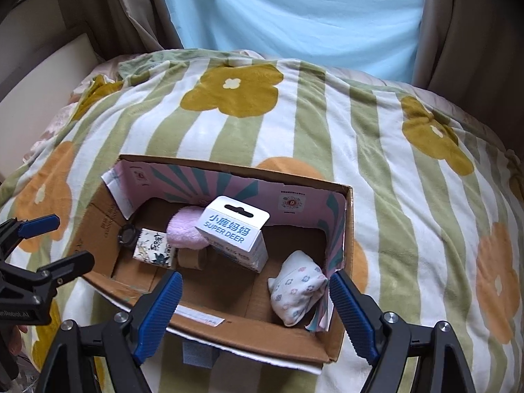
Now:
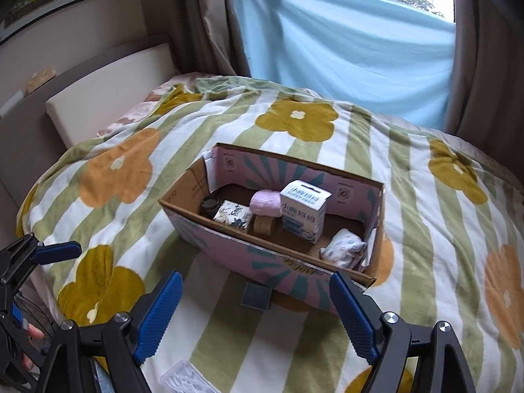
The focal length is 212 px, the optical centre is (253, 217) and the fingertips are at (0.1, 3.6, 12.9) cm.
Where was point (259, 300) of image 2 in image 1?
[201, 358]
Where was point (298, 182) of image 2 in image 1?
[221, 199]
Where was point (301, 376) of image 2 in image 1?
out of view
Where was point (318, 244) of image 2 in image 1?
[264, 272]
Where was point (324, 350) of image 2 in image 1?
out of view
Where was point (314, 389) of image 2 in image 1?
out of view
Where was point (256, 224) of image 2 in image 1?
[181, 259]
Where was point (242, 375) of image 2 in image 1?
out of view
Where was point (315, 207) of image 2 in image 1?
[245, 246]
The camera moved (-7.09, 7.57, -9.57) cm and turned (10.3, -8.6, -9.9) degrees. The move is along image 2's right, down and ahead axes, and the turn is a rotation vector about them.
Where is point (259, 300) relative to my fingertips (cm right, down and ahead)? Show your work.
Match in image 1: (201, 358)
Lens distortion: too large to triangulate
Depth ≈ 27.6 cm
Right of the camera ≈ 0.8 cm
Down from the camera ≈ 11.3 cm
From the fingertips = (right, down, depth) - fingertips = (0.8, 11.3, 27.6) - (0.1, 3.6, 12.9) = (0.7, 7.7, 14.7) cm
Between the fingers? no
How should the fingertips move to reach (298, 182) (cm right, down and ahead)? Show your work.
Match in image 1: (221, 199)
Lens distortion: small
Without the rotation = (221, 199) rotated by (-10.3, 8.6, 9.9) degrees = (253, 235)
Parallax in y = 235 - 182 = 53 px
Pixels from centre = 235 - 217 = 18 px
Depth = (focal length × move down - pixels from centre × move ahead) / parallax = (212 × 7.57 - 18 × (-9.57)) / 53 = (1604.84 - (-172.26)) / 53 = 1777.1 / 53 = 33.5 cm
Right of the camera ≈ 7.1 cm
Down from the camera ≈ -5.8 cm
From the fingertips = (right, down, depth) - fingertips = (7.1, -5.8, 33.5) - (0.1, 3.6, 12.9) = (7.0, -9.4, 20.6) cm
Between the fingers? no
